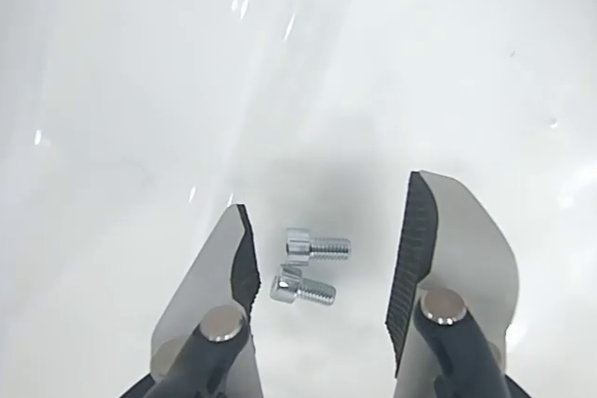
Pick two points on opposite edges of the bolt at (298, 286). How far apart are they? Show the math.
Real size ≈ 2.2 cm
Endpoints: (275, 279), (333, 299)
Apparent size = √((333 − 275)² + (299 − 279)²) = 61 px
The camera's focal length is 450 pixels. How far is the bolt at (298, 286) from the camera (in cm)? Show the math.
Depth = focal length × real size ÷ apparent size = 450 × 2.2 ÷ 61 = 16.2 cm
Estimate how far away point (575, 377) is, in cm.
16.6
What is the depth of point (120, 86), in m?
0.142
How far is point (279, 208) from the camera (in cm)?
15.3
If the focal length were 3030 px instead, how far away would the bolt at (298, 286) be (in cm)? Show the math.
Depth = focal length × real size ÷ apparent size = 3030 × 2.2 ÷ 61 = 109.3 cm
